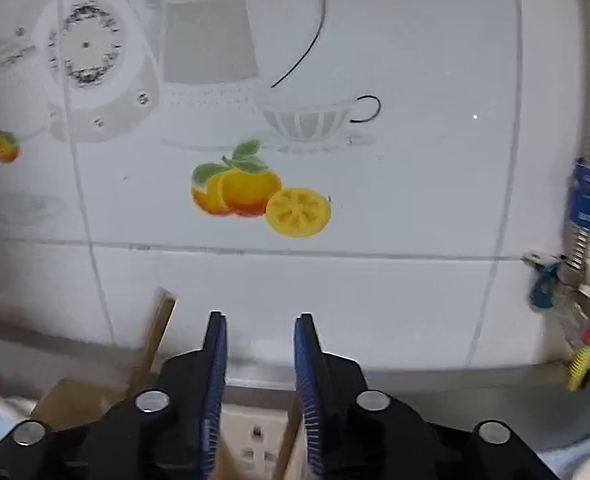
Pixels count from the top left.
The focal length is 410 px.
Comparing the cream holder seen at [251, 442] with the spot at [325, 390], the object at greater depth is the cream holder seen at [251, 442].
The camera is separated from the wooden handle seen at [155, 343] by 24.6 cm.
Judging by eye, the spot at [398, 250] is 29.3 cm from the camera.
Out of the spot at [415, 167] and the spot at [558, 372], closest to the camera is the spot at [415, 167].
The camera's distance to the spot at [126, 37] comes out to 24.1 cm.
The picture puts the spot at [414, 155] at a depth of 26.2 cm.
